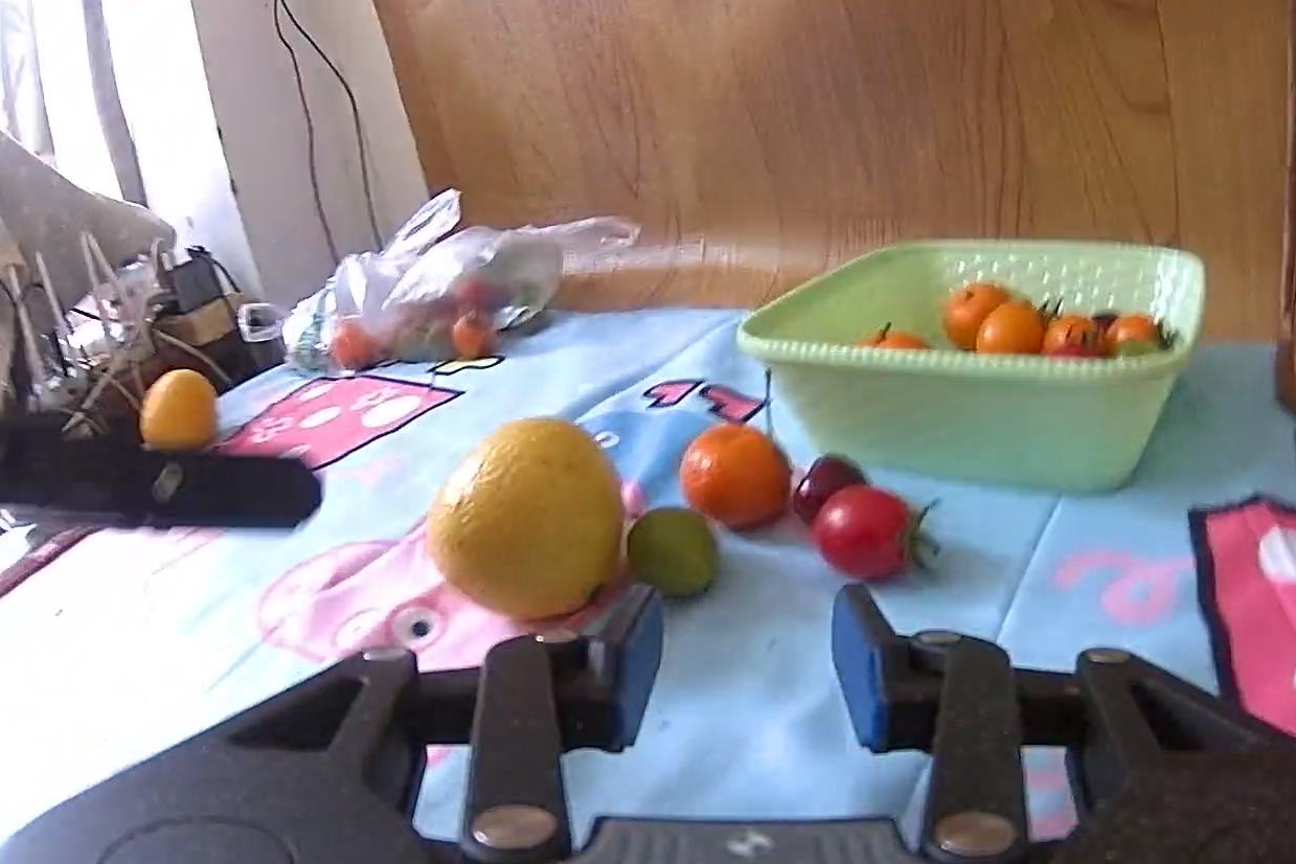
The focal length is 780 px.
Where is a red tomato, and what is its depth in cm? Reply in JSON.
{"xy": [864, 533], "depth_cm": 22.2}
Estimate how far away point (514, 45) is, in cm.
58.3
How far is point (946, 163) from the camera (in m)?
0.447
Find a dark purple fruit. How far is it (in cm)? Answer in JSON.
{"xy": [835, 472], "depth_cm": 25.6}
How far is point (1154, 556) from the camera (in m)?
0.211
